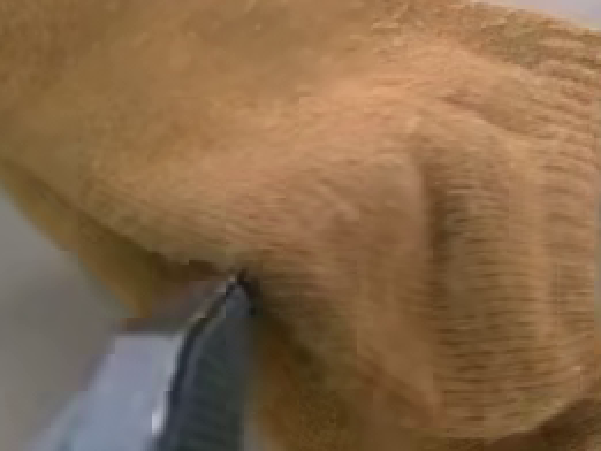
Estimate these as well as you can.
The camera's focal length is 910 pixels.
**Question:** How far is the spot at (x=599, y=127) located from the spot at (x=413, y=401)?
A) 5.4 cm
B) 9.6 cm
**Answer:** A) 5.4 cm

**Question:** I'd like to know which is nearer the camera: the spot at (x=413, y=401) or the spot at (x=79, y=65).
A) the spot at (x=79, y=65)
B) the spot at (x=413, y=401)
**Answer:** B) the spot at (x=413, y=401)

**Question:** What is the true 3D distance from the spot at (x=457, y=194) to the spot at (x=79, y=65)?
A) 13.8 cm
B) 27.9 cm
C) 6.9 cm
D) 56.2 cm
**Answer:** C) 6.9 cm

**Question:** Which is the more distant of the spot at (x=457, y=194) and the spot at (x=118, y=49)?
A) the spot at (x=118, y=49)
B) the spot at (x=457, y=194)
**Answer:** A) the spot at (x=118, y=49)

**Question:** How far back from the lens is the spot at (x=599, y=127)?
A) 13.4 cm
B) 8.6 cm
**Answer:** A) 13.4 cm

